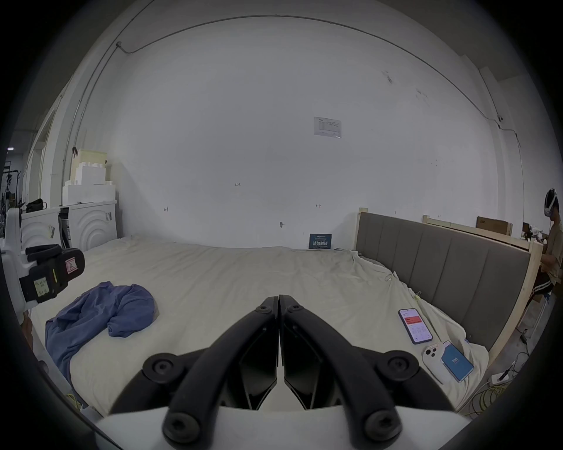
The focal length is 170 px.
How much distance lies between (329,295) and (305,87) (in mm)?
1492

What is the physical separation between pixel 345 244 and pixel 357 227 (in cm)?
17.9

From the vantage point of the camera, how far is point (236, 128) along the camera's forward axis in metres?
1.111

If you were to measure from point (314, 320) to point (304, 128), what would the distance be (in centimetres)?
132.8

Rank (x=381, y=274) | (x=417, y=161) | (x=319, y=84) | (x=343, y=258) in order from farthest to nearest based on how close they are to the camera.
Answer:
(x=417, y=161)
(x=319, y=84)
(x=343, y=258)
(x=381, y=274)

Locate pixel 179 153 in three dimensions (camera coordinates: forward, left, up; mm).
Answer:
(1121, 841, 593)

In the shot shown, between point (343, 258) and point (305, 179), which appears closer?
point (343, 258)

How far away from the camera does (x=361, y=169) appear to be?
1189 mm

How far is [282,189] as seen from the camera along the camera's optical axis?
3.934 ft

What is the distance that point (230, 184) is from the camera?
1.180m

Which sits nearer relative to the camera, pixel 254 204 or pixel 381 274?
pixel 381 274

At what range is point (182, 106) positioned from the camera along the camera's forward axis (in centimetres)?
104.6

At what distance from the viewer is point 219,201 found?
119.6 cm

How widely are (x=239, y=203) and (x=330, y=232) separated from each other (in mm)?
725

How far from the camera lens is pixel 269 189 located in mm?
1195

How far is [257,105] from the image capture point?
1082 mm

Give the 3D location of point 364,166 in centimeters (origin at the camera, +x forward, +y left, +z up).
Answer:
(118.6, -66.2, 47.7)

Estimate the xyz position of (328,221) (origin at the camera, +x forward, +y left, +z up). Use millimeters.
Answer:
(1245, -358, 30)

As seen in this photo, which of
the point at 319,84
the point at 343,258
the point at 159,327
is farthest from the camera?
the point at 319,84

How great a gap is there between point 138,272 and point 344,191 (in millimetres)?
1412

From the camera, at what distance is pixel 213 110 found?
1072 mm

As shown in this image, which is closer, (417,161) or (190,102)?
(190,102)

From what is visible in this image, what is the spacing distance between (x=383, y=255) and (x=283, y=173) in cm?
86.0
